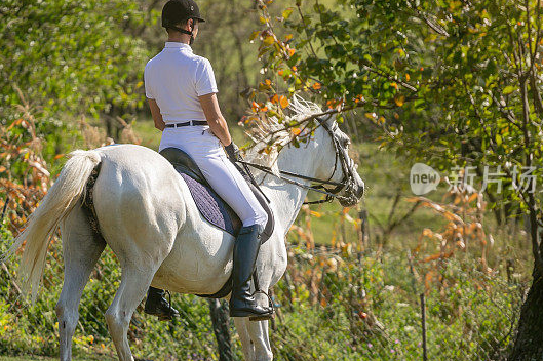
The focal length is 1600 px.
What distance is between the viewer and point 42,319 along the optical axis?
1661cm

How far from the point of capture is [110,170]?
1005 cm

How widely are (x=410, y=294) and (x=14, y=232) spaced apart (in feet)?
17.8

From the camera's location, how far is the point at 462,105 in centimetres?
1000

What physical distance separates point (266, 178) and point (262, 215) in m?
1.41

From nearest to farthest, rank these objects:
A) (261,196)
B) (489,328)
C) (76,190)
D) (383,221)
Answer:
(76,190) < (261,196) < (489,328) < (383,221)

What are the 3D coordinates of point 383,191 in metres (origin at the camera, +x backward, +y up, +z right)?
(-44.07, -0.30, 3.07)

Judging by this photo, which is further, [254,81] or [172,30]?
[254,81]

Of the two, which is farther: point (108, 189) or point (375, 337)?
point (375, 337)

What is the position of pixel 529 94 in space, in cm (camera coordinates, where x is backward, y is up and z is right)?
(-1099, 59, 176)

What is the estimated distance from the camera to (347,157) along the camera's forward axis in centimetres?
1366

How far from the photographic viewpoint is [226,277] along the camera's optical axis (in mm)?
11356

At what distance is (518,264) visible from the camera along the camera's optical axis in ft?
60.4

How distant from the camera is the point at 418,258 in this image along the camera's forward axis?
19.8 meters

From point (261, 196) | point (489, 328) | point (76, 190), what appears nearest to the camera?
point (76, 190)

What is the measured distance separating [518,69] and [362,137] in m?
26.7

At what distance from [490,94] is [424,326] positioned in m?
6.48

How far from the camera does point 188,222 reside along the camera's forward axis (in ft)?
34.9

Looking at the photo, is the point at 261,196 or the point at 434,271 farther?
the point at 434,271

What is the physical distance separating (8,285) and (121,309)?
6.22 metres

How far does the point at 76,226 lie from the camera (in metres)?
10.5

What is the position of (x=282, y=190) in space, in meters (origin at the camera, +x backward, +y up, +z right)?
(-12.87, -0.08, 0.09)

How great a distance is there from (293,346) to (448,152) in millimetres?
7348
